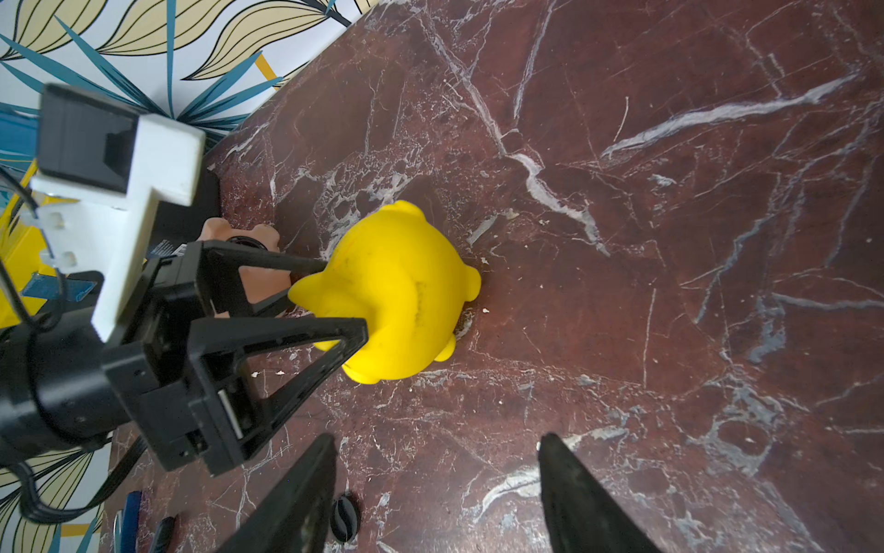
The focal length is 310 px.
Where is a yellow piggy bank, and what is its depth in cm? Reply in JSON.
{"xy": [397, 279], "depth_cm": 19.5}
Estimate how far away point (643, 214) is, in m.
0.220
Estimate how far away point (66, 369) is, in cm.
13.3
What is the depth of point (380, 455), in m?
0.287
